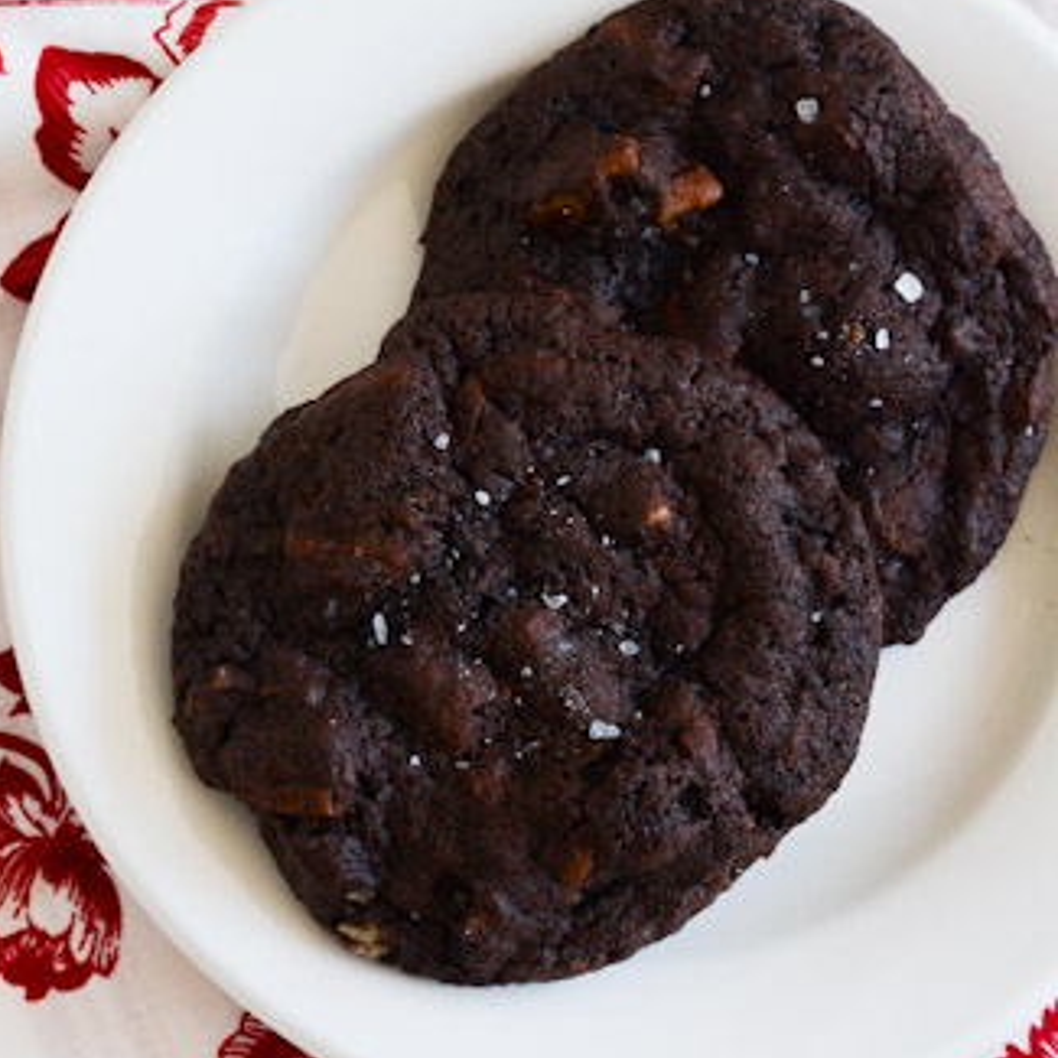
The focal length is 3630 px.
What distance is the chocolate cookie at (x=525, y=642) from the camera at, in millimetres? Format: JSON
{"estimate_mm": 478}
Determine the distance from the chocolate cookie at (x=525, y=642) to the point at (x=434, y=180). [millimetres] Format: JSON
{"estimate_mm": 79}
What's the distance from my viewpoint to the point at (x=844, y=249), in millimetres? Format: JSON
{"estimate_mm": 500}
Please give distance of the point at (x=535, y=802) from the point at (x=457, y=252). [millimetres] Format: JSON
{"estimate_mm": 80}
